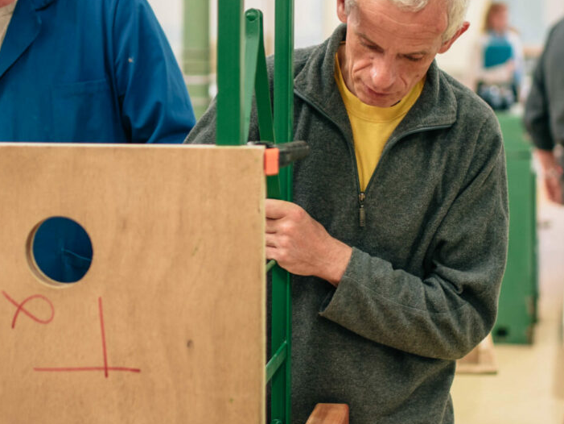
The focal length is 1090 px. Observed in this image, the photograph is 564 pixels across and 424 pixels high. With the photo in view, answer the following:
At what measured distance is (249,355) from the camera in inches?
43.7

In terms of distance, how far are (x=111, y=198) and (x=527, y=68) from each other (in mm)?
12267

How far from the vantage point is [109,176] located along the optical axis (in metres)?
1.11

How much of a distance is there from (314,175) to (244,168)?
422mm

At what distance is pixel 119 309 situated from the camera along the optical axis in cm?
113

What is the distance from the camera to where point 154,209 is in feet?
3.64

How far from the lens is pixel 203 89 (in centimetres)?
622

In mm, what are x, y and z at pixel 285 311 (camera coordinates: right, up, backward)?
(5, -125, -1383)

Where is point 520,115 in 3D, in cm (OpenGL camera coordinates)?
(112, 45, -502)

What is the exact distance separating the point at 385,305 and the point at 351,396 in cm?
18

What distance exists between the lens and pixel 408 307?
1360 millimetres

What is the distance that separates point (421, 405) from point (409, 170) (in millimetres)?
322

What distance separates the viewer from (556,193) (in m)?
3.88

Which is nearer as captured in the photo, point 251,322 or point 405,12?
point 251,322

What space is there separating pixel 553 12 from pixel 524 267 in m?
9.11

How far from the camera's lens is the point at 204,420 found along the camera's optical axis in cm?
113

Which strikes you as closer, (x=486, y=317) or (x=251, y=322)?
(x=251, y=322)

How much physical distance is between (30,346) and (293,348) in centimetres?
43

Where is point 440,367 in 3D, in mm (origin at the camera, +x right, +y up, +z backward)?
(219, -214, -1495)

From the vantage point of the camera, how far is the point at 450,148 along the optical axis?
1.46 metres
